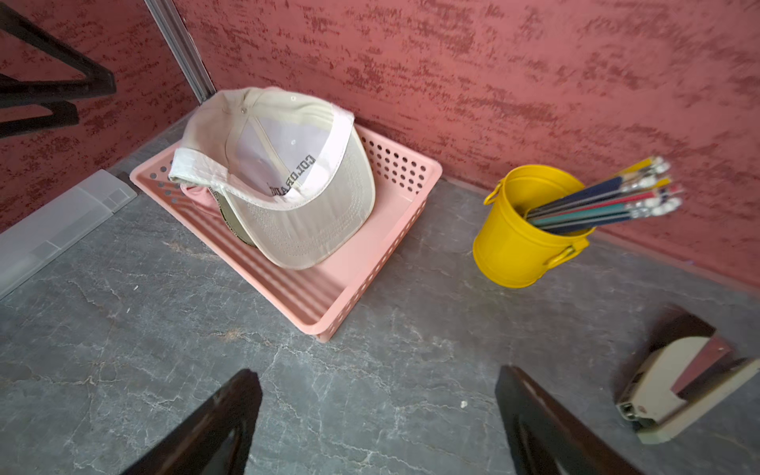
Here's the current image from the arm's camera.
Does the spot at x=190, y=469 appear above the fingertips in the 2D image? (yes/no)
no
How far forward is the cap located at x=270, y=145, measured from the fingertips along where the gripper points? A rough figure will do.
approx. 13 in
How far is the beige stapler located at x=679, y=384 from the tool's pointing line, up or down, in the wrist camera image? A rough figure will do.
down by 6 in
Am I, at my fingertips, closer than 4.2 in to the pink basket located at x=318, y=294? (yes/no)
no
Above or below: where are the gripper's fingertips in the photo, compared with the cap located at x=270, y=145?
below
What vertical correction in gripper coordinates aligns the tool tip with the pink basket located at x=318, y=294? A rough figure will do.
down by 5 in
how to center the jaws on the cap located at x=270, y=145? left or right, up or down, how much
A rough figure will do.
left by 6 in, then up by 1 in
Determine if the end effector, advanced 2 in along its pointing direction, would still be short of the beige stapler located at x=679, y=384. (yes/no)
yes
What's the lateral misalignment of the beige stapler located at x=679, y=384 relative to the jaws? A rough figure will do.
right by 12 in
